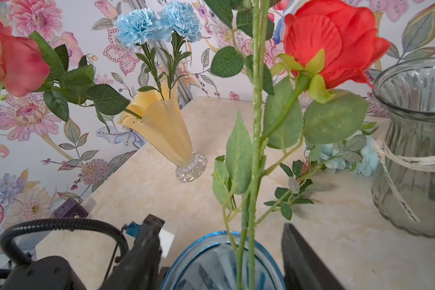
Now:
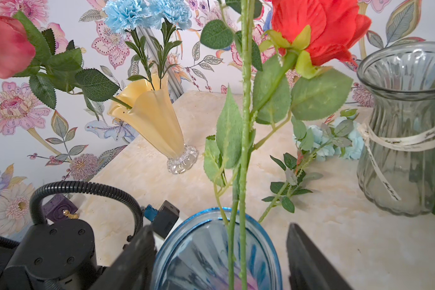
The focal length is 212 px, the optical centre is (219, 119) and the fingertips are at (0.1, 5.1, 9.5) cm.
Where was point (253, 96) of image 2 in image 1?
[264, 120]
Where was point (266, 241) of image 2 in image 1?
[275, 270]
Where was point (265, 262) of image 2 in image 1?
out of view
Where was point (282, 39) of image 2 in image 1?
[295, 62]
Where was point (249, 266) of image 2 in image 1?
out of view
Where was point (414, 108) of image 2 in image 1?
[434, 128]
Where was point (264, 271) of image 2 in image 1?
out of view
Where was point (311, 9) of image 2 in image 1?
[326, 32]
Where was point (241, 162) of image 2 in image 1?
[251, 190]
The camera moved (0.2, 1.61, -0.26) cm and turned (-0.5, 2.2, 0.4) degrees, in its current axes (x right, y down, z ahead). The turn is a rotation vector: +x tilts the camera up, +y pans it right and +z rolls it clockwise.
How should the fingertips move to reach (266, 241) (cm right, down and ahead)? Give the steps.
Same point in image 1: (275, 270)
Lens distortion: small
Without the rotation = (275, 270) rotated by (0.5, -2.2, -0.4) degrees = (267, 265)
Shift in y = 265 - 241 = 24 px
Pixels from centre = 265 - 119 = 146 px
Depth = (focal length · move down - pixels from centre · move ahead) / shift = (212 · 1.61 - 146 · (-0.26)) / 24 = (341.32 - (-37.96)) / 24 = 379.28 / 24 = 15.8 cm
Right of the camera ≈ 3.5 cm
Down from the camera ≈ 8.5 cm
Offset = (right, down, depth) - fingertips = (3.5, 8.5, 15.8) - (0.1, 5.1, 9.5) = (3.4, 3.4, 6.3) cm
Between the fingers? no
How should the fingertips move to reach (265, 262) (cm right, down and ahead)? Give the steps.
Same point in image 1: out of view, so can't triangulate
Estimated depth ≈ 14.8 cm
Right of the camera ≈ 3.2 cm
Down from the camera ≈ 9.4 cm
Offset = (right, down, depth) - fingertips = (3.2, 9.4, 14.8) - (0.1, 5.1, 9.5) = (3.1, 4.3, 5.3) cm
Between the fingers? no
